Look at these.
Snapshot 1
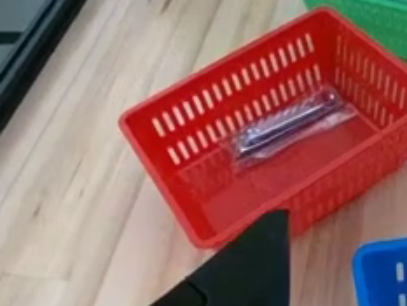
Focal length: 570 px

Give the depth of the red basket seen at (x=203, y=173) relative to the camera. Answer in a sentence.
The camera is 36.7 cm from the red basket seen at (x=203, y=173).
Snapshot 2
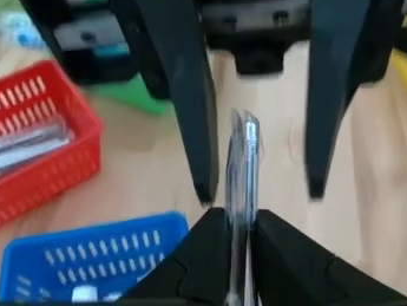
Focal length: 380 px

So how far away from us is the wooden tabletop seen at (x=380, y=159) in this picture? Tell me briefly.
33.6 cm from the camera.
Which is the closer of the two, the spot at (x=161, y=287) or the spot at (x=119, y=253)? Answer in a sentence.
The nearer one is the spot at (x=161, y=287).
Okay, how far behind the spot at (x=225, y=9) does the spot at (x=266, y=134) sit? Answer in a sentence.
It's 20.8 cm farther away.
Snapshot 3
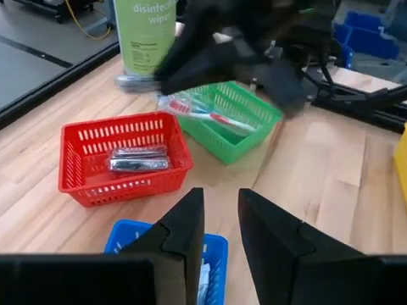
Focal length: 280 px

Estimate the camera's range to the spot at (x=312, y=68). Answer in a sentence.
It's 55.6 cm away.
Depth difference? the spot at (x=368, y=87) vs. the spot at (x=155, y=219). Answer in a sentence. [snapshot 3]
That's about 24.6 cm.
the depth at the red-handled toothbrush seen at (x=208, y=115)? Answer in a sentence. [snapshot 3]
That's 38.6 cm.
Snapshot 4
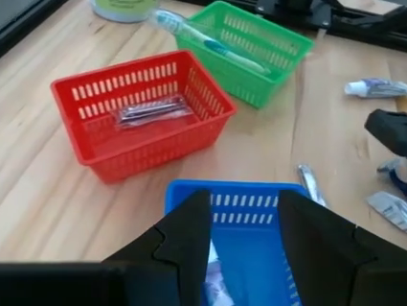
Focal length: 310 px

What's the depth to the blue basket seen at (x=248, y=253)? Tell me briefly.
Somewhere near 27.0 cm.
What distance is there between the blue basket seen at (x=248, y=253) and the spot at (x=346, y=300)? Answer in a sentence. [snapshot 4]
The distance is about 21.8 cm.
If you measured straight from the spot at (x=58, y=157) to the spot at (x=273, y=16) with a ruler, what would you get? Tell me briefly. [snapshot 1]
Looks like 19.8 cm.
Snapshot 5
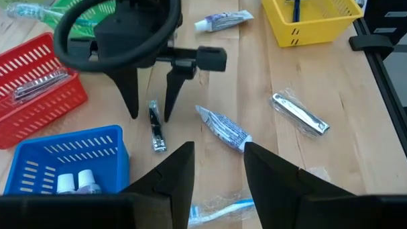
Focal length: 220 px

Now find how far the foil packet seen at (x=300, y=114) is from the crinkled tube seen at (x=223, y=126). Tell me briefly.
About 10.4 cm.
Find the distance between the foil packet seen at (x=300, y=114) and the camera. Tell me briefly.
Close to 28.3 cm.
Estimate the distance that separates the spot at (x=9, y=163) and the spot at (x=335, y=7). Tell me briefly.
About 52.9 cm, straight-line.
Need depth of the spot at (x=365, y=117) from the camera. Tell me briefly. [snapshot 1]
About 35.9 cm from the camera.
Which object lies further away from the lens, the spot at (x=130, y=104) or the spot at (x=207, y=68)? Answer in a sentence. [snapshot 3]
The spot at (x=130, y=104) is further away.
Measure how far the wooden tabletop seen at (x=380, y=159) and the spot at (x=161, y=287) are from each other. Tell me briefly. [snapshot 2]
Best guess: 31.9 cm.
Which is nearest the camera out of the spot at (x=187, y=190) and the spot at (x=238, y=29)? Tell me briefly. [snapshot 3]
The spot at (x=238, y=29), it seems.
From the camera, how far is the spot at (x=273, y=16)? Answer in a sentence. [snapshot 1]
I'd estimate 45.7 cm.
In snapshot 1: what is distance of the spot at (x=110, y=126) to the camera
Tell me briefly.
42.3 cm from the camera.
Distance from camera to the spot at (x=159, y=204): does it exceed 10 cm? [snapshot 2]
Yep
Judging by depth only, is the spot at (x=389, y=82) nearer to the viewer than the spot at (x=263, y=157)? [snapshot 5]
Nope
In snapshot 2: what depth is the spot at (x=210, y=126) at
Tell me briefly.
11.5 cm from the camera.
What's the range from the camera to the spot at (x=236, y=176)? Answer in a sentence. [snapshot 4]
That's 32.2 cm.
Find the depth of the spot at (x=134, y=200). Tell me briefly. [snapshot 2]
Depth: 31.7 cm.
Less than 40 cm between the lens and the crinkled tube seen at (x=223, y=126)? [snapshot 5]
Yep
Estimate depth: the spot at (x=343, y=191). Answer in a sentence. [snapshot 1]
Its depth is about 30.7 cm.
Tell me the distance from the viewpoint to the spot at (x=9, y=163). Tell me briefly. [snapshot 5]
Depth: 27.6 cm.
